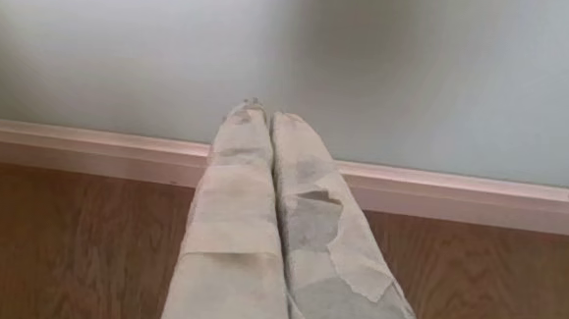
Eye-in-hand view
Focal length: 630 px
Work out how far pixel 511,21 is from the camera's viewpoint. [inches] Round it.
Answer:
20
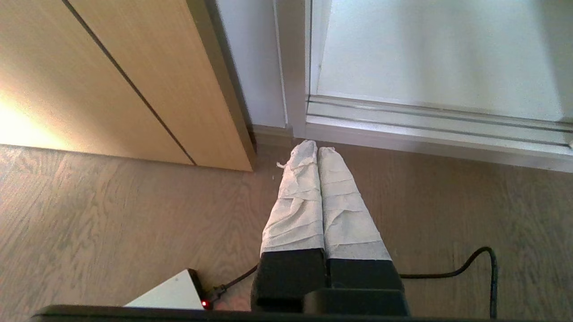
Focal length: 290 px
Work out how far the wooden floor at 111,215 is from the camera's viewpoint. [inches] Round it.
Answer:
28
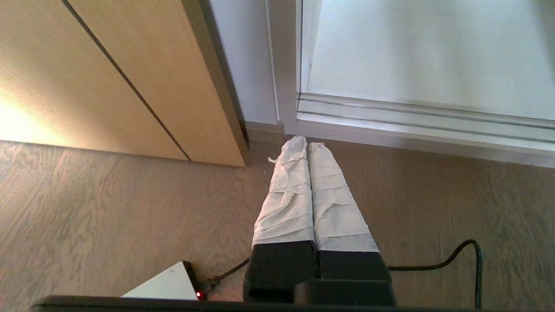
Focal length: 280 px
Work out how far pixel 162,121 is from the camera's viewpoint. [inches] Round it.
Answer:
23
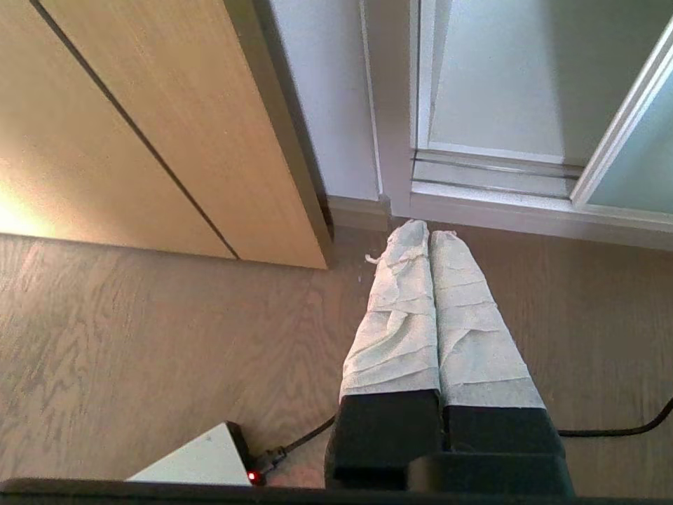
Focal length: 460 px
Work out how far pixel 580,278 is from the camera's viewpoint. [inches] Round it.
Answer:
28
